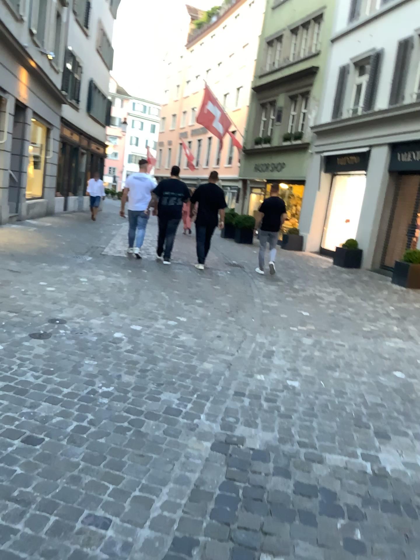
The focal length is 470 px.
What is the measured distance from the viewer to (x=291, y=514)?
197 cm

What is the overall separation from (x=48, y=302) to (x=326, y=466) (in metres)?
3.22

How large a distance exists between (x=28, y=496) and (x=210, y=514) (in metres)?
0.73

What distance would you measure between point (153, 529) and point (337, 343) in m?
3.26

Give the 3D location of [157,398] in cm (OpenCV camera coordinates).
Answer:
(-32, 78, 293)

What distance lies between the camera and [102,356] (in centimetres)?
345

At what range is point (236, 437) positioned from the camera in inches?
101

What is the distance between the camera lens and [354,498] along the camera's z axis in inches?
84.0

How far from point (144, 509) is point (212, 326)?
2.93 meters

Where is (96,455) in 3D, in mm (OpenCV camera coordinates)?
(-532, 853, 2209)

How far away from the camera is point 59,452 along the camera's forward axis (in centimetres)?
217

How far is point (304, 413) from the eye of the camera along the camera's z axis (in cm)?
298

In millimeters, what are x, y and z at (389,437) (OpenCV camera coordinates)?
(1065, 967, 2773)

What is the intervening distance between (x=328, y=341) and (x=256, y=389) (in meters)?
1.69

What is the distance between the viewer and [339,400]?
326 cm

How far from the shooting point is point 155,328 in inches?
173

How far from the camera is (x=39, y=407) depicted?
2559 millimetres

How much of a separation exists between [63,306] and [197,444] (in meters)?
2.59
